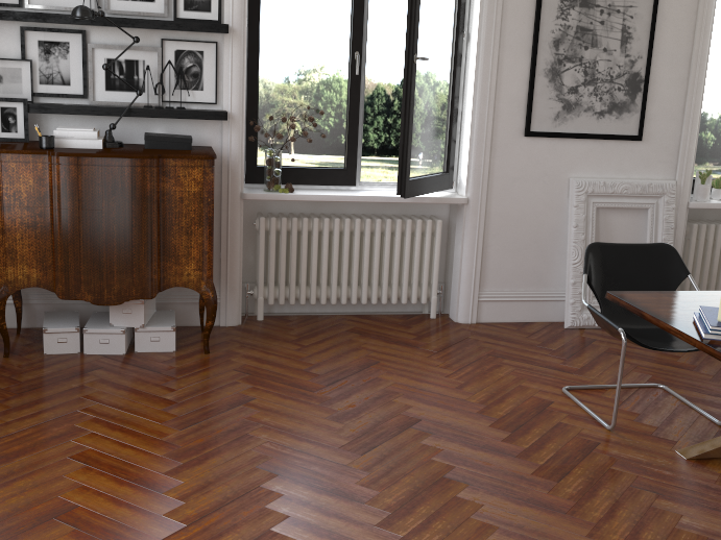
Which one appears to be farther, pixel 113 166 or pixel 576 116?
pixel 576 116

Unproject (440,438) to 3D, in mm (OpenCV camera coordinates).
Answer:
(395, 828, 4517)

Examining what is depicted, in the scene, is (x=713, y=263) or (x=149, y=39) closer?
(x=149, y=39)

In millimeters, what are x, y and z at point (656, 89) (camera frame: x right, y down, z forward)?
(2089, -1275, 6521)

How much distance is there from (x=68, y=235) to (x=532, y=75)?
10.5ft

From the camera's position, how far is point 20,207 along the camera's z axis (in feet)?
17.1

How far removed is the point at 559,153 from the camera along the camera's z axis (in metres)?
6.48

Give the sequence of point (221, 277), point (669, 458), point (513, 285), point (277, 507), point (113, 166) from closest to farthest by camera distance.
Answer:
point (277, 507) → point (669, 458) → point (113, 166) → point (221, 277) → point (513, 285)

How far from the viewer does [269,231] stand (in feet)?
20.8

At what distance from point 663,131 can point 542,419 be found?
279 centimetres

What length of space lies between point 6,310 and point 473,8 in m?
3.64

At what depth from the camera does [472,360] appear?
577cm

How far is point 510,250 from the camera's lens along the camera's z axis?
6564mm

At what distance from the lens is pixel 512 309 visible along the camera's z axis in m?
6.67

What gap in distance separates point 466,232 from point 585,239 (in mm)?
872

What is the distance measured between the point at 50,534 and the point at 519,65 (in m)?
4.31

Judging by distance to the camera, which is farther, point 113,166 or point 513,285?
point 513,285

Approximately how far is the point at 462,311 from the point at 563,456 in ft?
7.52

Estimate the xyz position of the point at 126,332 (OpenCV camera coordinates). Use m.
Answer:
(-1.41, 0.38, 5.60)

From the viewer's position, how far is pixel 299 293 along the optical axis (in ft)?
21.2

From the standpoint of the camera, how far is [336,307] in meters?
6.77

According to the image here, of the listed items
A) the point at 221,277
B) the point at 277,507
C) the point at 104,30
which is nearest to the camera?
the point at 277,507

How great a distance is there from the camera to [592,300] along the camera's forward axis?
21.7 feet
